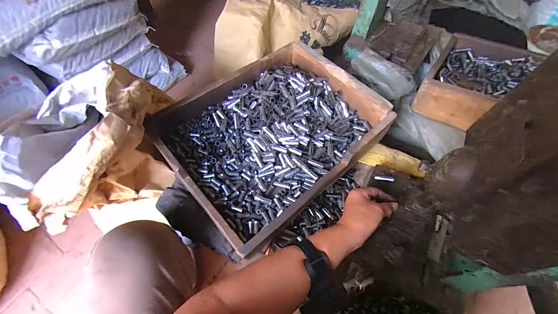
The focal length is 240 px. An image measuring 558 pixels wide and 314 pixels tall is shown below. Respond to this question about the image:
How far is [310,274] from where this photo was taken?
0.333 metres

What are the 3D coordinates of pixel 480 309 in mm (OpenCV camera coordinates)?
(620, 469, 738)

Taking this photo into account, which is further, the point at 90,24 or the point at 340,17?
the point at 340,17

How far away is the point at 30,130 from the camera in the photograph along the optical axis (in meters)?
0.523

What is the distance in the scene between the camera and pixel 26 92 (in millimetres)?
748

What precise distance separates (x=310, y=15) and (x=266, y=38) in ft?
0.662

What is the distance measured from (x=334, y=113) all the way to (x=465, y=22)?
103.8 cm

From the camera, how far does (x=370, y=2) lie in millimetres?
634

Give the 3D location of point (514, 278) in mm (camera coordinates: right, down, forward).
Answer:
(322, 165, 328)

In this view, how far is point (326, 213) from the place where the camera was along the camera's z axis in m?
0.587

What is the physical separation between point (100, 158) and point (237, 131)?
0.278 m

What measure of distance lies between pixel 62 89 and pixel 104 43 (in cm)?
38.9

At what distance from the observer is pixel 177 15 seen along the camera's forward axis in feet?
5.025

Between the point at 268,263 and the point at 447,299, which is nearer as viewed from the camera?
the point at 268,263

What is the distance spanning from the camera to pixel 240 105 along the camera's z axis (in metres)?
0.594

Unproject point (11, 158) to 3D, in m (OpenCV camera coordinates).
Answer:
(-0.514, 0.003, 0.462)

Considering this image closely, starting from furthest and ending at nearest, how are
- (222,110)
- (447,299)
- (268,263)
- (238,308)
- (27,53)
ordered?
(27,53) → (222,110) → (447,299) → (268,263) → (238,308)

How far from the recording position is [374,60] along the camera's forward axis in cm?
66.3

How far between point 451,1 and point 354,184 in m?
1.099

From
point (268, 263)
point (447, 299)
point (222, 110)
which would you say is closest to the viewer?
point (268, 263)

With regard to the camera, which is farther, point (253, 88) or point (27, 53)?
point (27, 53)

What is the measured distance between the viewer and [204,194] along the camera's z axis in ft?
1.583

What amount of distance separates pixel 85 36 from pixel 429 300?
3.801ft
